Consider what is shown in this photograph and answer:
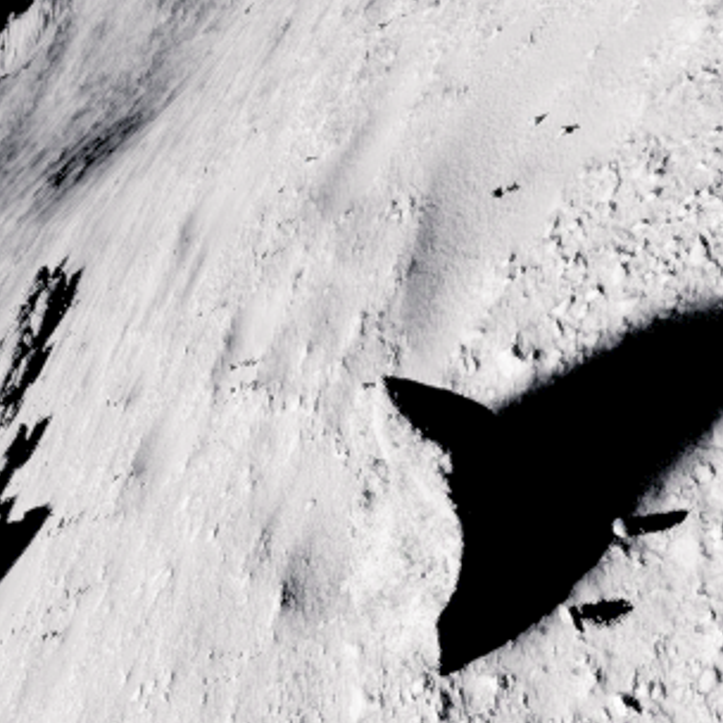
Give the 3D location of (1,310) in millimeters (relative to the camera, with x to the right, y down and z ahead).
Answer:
(-14184, -2019, 27987)

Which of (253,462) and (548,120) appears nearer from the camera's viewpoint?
(548,120)

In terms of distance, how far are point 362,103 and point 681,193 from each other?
10.8ft

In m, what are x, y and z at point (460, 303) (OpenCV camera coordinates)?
(0.33, -0.22, 2.80)

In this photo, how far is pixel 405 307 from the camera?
3123mm

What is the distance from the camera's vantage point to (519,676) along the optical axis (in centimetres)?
182

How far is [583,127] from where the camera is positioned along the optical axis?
2718mm

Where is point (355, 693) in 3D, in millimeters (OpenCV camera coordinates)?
(-36, 934, 2228)

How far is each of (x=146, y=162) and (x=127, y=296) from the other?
29.4 ft

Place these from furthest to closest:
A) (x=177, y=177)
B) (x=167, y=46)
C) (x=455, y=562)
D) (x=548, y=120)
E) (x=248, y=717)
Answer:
(x=167, y=46) → (x=177, y=177) → (x=548, y=120) → (x=248, y=717) → (x=455, y=562)

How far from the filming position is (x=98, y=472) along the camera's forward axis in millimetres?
6122

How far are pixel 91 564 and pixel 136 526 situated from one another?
688 mm

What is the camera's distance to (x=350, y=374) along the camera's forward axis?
10.6 ft

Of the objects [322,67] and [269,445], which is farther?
[322,67]

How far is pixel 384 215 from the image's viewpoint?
378 cm

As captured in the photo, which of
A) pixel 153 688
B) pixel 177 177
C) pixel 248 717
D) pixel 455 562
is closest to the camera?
pixel 455 562

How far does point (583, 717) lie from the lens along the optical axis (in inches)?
65.0

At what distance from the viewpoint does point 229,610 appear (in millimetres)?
3080

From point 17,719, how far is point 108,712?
1.57 metres

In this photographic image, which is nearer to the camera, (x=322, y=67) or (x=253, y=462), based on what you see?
(x=253, y=462)

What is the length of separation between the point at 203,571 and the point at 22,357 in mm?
12895

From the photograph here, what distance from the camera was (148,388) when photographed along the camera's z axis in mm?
6101

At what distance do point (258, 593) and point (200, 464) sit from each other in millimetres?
1358
